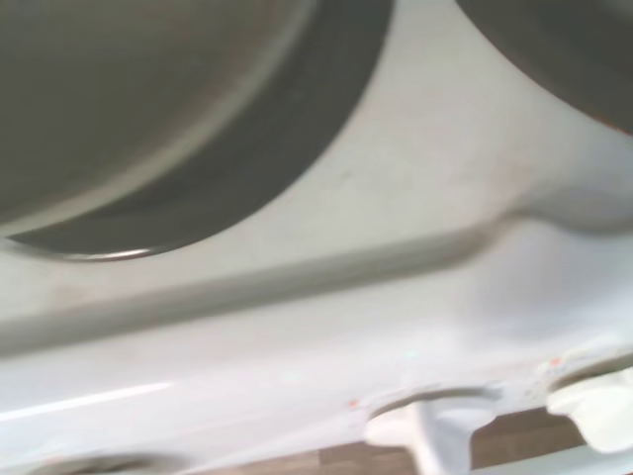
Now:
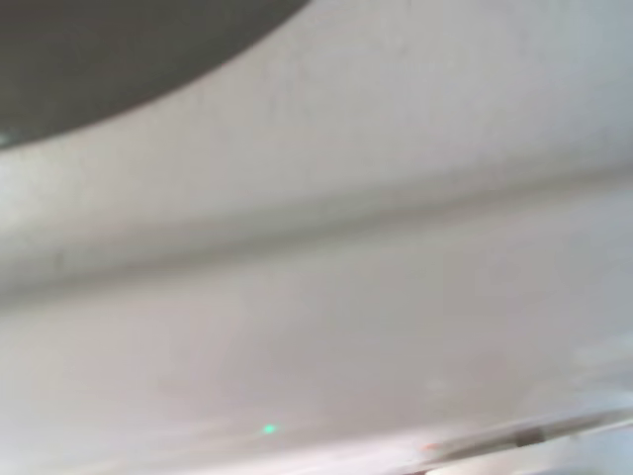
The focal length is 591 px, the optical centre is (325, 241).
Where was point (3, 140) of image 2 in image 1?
[150, 252]
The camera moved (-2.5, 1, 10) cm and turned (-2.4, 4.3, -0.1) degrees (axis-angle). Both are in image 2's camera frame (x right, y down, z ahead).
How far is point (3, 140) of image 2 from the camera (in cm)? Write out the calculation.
Match in image 1: (150, 252)
Lens distortion: small
Corrected for the turn = (150, 252) rotated by (2.4, -4.3, 0.1) degrees = (101, 227)
Parallax in x = 101 − 3 = 98 px
Pixels from centre = 101 − 325 = -224 px
Depth = (focal length × move right − pixels from centre × move ahead) / parallax = (591 × (-2.5) − (-224) × 10) / 98 = (-1477.5 − (-2240)) / 98 = 762.5 / 98 = 7.8 cm
